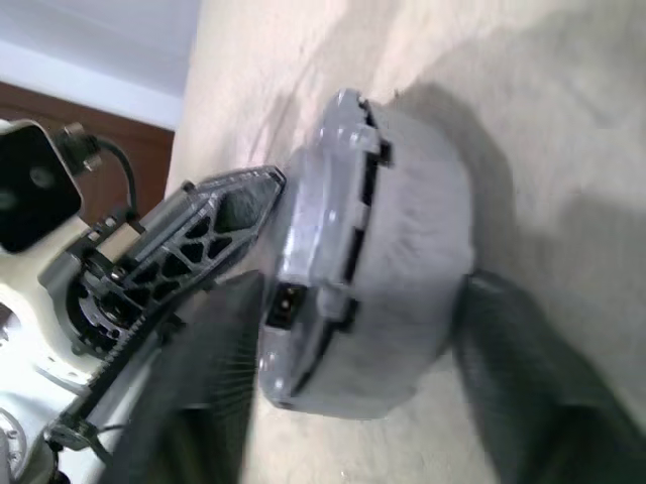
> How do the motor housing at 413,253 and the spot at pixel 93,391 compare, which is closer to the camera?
motor housing at 413,253
